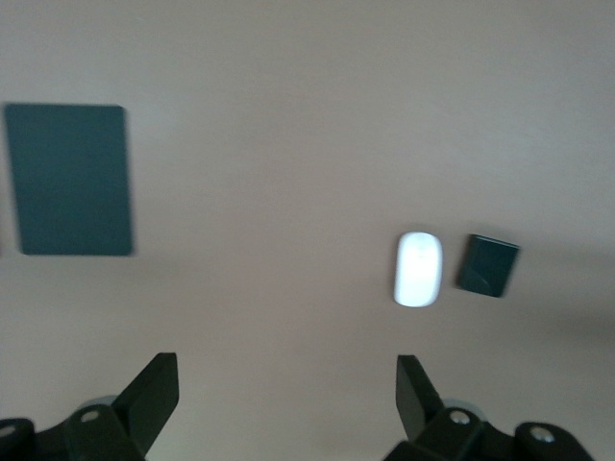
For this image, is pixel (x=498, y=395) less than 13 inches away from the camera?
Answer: No.
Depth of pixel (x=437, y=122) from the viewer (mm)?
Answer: 518
